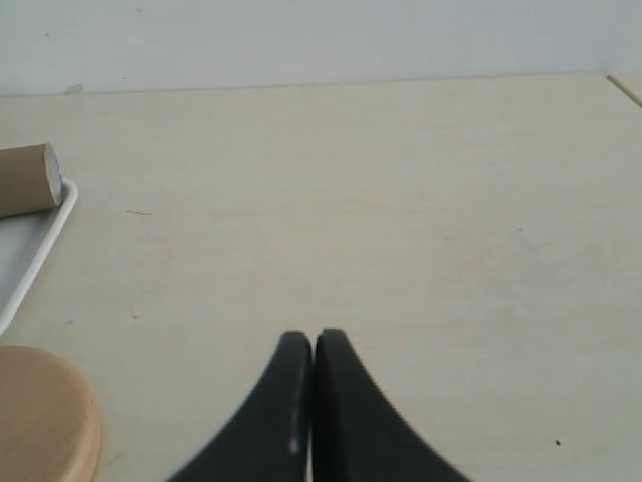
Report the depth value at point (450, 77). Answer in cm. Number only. 65.6
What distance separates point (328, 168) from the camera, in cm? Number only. 51.2
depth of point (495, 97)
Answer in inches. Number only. 24.5
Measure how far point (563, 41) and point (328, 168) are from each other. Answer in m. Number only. 0.320
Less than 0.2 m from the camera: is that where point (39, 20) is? No
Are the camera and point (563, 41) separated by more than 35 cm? Yes
